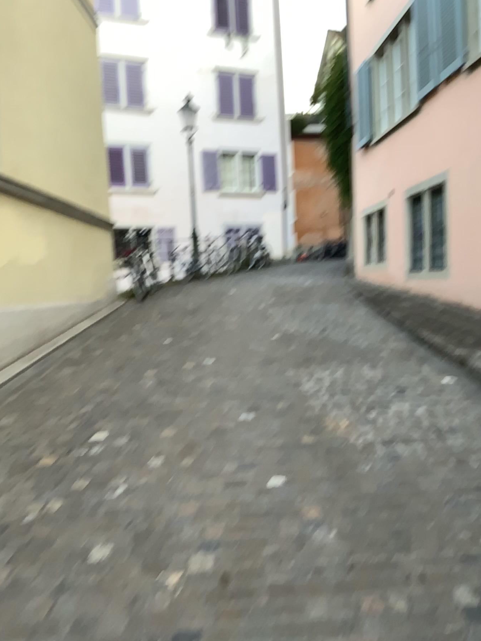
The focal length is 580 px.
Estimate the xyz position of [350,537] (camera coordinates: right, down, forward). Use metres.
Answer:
(0.46, 0.90, 2.41)

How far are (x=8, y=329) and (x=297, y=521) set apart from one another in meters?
3.19

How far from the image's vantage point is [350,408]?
4.02 meters

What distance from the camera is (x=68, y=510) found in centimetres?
268

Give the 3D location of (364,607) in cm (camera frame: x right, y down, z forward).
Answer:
(42, 98, 198)

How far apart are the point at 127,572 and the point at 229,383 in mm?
2456

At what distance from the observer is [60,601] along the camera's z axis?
2052 millimetres

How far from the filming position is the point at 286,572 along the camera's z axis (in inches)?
85.8

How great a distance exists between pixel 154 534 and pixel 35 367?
2.80 m

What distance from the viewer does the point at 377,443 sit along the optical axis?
134 inches

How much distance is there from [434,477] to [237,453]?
1.05 meters

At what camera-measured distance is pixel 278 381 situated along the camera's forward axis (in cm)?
466

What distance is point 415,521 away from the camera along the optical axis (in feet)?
8.31

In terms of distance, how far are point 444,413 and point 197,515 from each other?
6.44 feet

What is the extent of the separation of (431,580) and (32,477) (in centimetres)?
198

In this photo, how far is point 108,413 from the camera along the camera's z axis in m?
3.89

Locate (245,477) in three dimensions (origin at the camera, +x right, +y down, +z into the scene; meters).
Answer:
(0.03, 0.81, 2.96)

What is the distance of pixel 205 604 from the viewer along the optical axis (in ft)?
6.58
